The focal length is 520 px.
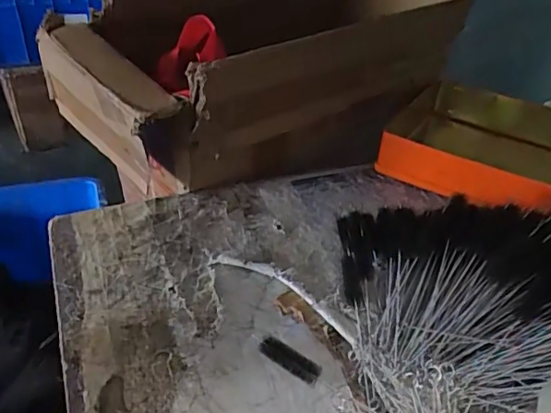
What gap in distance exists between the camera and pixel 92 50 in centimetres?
61.3

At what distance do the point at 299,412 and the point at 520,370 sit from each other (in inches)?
7.63

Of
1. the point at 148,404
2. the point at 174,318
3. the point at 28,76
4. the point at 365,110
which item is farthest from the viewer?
the point at 28,76

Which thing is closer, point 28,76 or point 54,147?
point 28,76

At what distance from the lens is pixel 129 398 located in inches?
17.30

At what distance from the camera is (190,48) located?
676 millimetres

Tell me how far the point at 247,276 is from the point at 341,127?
0.310 meters

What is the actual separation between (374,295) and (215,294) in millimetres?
164

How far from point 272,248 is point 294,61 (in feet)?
0.712

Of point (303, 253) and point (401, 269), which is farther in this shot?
point (303, 253)

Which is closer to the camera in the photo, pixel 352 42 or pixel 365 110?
pixel 352 42

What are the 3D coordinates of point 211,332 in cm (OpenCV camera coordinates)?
(-6.2, 12.2, 50.6)

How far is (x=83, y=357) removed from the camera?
45.0cm

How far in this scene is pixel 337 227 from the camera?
63.1 centimetres

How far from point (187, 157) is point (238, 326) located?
0.224 meters

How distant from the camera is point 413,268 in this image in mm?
527

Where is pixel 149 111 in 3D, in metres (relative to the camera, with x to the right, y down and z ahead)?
(-0.136, -0.103, 0.562)

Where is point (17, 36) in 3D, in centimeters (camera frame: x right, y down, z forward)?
(-83.3, -55.1, 168.9)

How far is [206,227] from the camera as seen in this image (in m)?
0.623

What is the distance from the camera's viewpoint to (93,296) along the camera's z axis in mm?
532

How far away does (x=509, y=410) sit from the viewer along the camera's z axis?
43.7 cm

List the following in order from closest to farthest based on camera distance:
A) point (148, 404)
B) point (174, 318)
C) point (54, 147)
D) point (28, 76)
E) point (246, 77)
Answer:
1. point (148, 404)
2. point (174, 318)
3. point (246, 77)
4. point (28, 76)
5. point (54, 147)

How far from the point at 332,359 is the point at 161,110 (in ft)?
1.033
